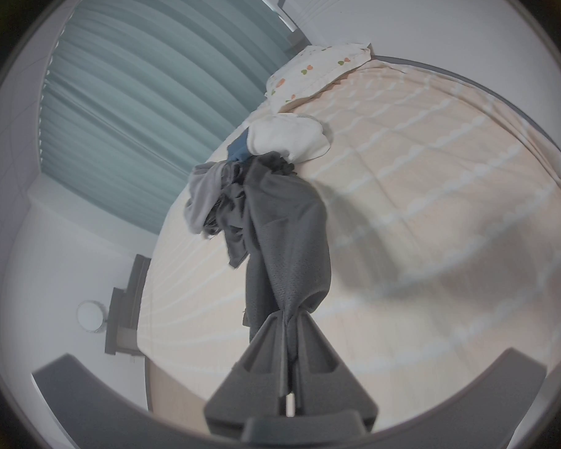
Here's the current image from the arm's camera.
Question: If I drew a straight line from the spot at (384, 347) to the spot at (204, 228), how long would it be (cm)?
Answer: Approximately 48.2 cm.

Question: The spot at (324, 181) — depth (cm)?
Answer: Approximately 28.0 cm.

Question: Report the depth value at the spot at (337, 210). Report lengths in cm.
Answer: Approximately 23.6 cm.

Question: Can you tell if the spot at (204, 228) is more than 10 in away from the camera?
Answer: Yes.

